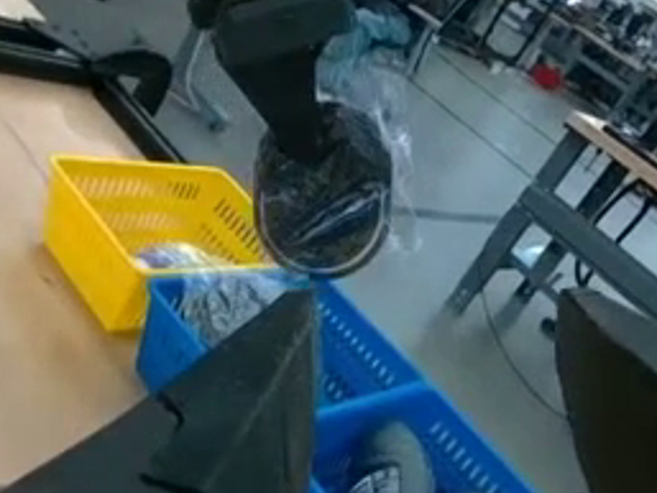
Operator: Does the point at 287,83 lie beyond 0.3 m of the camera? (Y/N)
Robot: Y
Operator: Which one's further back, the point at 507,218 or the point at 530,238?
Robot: The point at 530,238
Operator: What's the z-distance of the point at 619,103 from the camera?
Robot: 4.85 m
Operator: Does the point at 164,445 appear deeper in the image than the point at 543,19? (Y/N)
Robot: N
